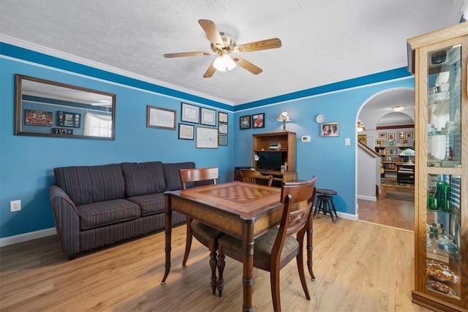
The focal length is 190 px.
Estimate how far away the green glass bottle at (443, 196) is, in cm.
145.2
